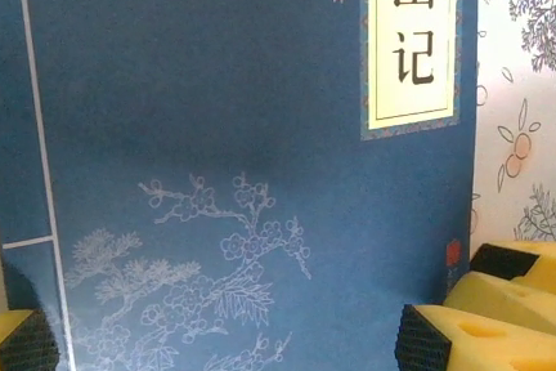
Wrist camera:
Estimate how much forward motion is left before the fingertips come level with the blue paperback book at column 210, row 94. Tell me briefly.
29 mm.
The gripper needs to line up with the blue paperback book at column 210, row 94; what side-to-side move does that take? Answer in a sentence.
That's 3 mm left.
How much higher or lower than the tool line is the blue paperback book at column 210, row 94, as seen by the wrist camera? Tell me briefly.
A correction of 36 mm up.
